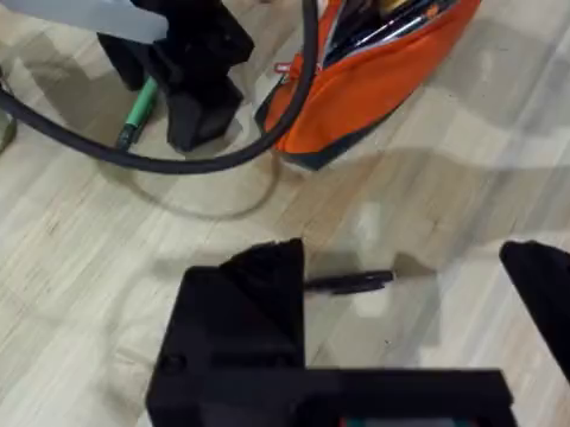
- From where this photo was taken, how far away is the black pen near (352, 281)? Write numbers in words.
- thirty-six centimetres
- If you measured straight from the spot at pixel (347, 27) to the black pen near (352, 281) with a ruler, what would you get? Write numbers in words.
- twenty centimetres
- ok so the spot at pixel (341, 48) and the spot at pixel (87, 248), which one is further away from the camera in this shot
- the spot at pixel (87, 248)
